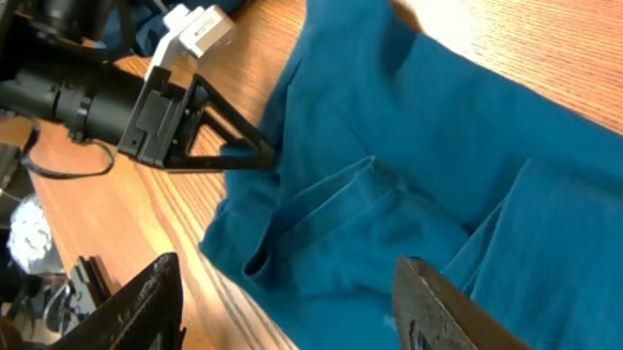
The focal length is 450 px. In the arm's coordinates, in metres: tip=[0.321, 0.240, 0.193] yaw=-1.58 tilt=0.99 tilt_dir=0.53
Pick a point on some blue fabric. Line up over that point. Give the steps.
Blue fabric: pixel (439, 168)
Where the gripper would land: (516, 284)
Gap right in the picture ~ -0.039 m
Gap up in the picture ~ 0.069 m
Picture right, in the arm's axes = (cos(yaw), sin(yaw)) = (cos(-1.58), sin(-1.58)) = (-0.009, -1.000)
Picture up, in the arm's axes = (-sin(yaw), cos(yaw)) = (1.000, -0.009)
Move = gap right * picture right + gap up * picture up = -0.039 * (-0.009, -1.000) + 0.069 * (1.000, -0.009) = (0.069, 0.038) m
New position = tip + move = (0.321, 0.240) + (0.069, 0.038) = (0.390, 0.278) m
Length of the move = sqrt(0.069**2 + 0.038**2) = 0.079 m
Lined up already (within 0.02 m)? 0.079 >= 0.02, so no
